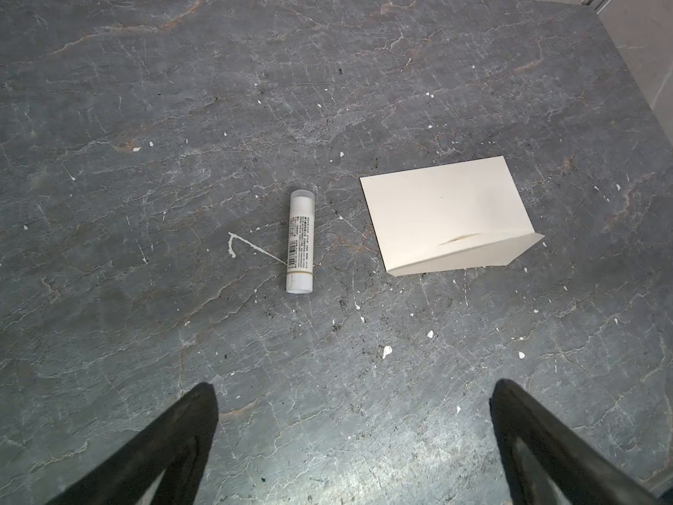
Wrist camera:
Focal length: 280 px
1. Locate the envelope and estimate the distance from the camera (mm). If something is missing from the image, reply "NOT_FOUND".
[441, 210], 341 millimetres
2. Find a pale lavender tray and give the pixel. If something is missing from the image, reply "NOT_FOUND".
NOT_FOUND
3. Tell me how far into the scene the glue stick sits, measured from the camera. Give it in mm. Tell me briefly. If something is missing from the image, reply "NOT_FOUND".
277 millimetres.
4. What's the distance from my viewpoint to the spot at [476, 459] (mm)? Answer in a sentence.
I'd estimate 275 millimetres.
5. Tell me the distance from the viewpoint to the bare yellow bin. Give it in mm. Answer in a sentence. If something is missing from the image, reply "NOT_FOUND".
NOT_FOUND
